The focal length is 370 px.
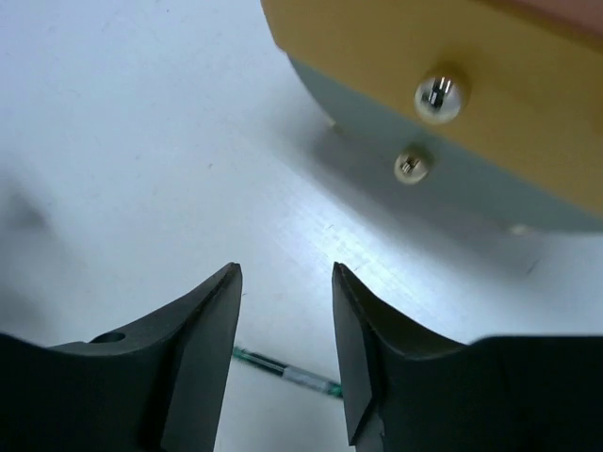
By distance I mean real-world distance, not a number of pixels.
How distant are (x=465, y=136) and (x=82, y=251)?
30.4 cm

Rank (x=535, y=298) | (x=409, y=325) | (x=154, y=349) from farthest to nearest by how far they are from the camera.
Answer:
(x=535, y=298)
(x=409, y=325)
(x=154, y=349)

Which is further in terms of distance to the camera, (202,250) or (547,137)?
(202,250)

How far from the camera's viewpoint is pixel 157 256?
0.300m

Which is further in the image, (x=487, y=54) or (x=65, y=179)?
(x=65, y=179)

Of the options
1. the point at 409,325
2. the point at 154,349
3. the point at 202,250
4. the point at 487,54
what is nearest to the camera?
the point at 154,349

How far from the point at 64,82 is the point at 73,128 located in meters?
0.058

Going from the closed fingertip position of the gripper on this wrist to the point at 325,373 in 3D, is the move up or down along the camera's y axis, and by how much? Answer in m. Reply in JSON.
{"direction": "down", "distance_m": 0.083}

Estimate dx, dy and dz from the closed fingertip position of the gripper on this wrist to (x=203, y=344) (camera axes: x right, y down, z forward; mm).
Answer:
(-19, 13, -54)

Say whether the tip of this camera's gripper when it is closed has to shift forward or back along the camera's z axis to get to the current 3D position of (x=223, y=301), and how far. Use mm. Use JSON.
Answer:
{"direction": "back", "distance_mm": 30}

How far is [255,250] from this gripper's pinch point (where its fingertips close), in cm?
14.5

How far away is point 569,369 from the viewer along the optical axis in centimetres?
3.2

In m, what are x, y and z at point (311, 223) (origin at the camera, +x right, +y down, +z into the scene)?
(0.008, -0.006, 0.291)

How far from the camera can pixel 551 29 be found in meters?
0.113

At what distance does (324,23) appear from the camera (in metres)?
0.174

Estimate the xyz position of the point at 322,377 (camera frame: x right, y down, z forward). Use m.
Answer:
(0.015, 0.102, 0.258)

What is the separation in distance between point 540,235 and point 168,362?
0.280m

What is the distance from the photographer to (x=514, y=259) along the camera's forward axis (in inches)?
10.38

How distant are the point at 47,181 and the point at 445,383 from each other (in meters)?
0.389

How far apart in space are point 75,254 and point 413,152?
0.926ft

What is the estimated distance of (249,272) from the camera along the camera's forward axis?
28.7 cm

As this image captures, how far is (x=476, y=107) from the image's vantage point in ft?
0.515

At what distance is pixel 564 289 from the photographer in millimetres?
254

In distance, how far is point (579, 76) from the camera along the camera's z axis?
0.392 ft

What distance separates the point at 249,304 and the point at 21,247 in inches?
8.42

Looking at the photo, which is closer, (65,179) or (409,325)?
(409,325)

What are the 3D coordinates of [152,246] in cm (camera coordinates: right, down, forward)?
(-12.3, 1.2, 30.3)
